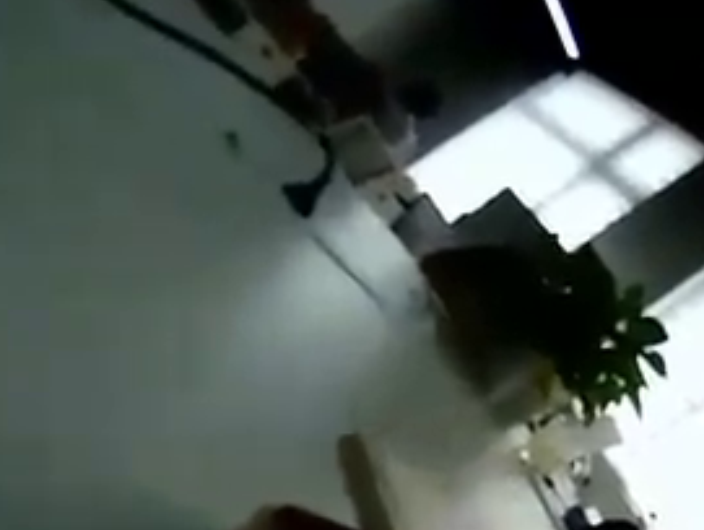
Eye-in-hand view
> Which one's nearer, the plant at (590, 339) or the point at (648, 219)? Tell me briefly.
Closer: the plant at (590, 339)
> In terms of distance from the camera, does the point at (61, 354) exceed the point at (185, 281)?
no
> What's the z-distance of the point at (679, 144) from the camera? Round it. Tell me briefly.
310 cm from the camera.
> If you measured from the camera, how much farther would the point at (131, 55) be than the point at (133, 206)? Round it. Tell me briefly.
Roughly 12 cm.
